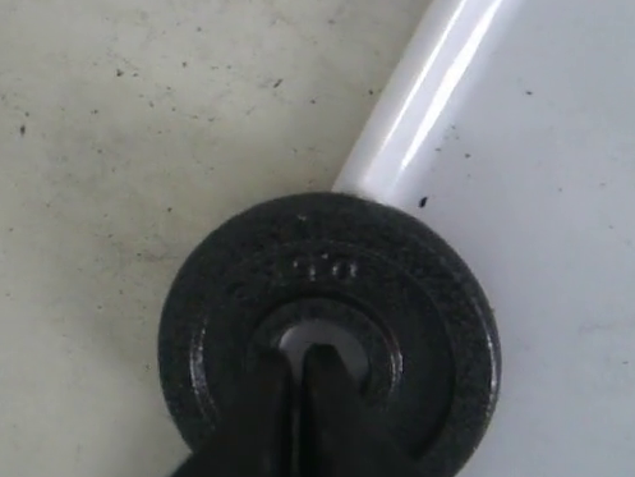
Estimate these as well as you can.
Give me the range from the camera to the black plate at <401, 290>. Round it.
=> It's 0.16 m away.
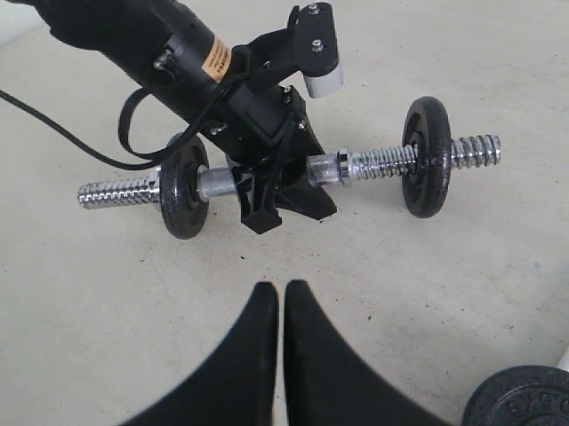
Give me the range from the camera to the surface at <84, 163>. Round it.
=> It's 0.52 m away.
